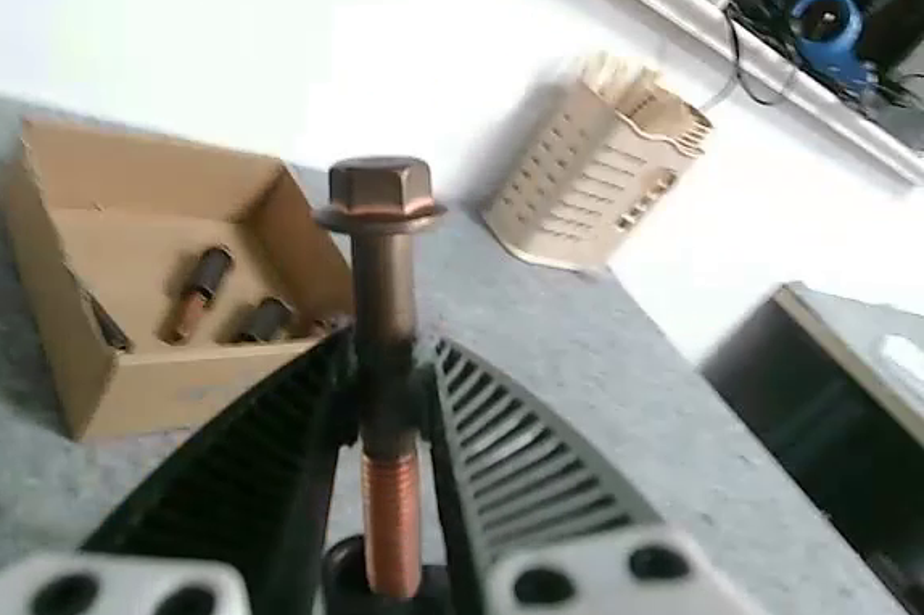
A string stretched from the box near <113, 213> to the beige perforated holder near <599, 165> would measure 429 millimetres.
The breadth of the beige perforated holder is about 210 millimetres.
